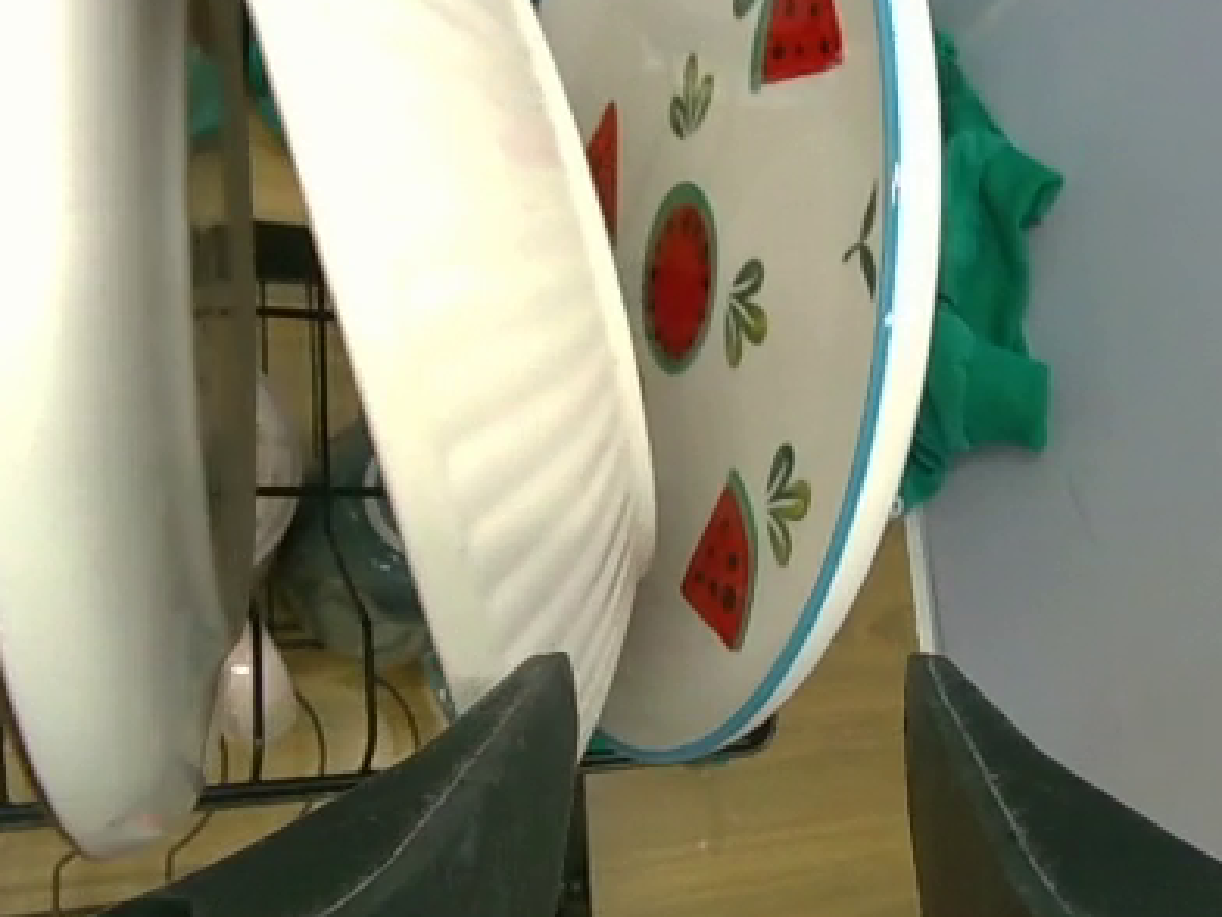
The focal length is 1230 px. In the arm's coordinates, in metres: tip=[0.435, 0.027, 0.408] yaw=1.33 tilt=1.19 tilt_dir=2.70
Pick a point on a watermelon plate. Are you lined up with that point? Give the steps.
Watermelon plate: pixel (755, 235)
Where the gripper would land if it went straight down: (352, 810)
Gap right in the picture ≈ 0.029 m
Gap up in the picture ≈ 0.097 m
Picture right, in the arm's axes = (cos(yaw), sin(yaw)) = (cos(1.33), sin(1.33)) = (0.238, 0.971)
Picture up, in the arm's axes = (-sin(yaw), cos(yaw)) = (-0.971, 0.238)
Move = gap right * picture right + gap up * picture up = 0.029 * (0.238, 0.971) + 0.097 * (-0.971, 0.238) = (-0.087, 0.051) m
Goal = tip + move = (0.435, 0.027) + (-0.087, 0.051) = (0.348, 0.078) m
Length of the move = sqrt((-0.087)^2 + 0.051^2) = 0.101 m
Lined up (within 0.02 m)? 0.101 >= 0.02, so no
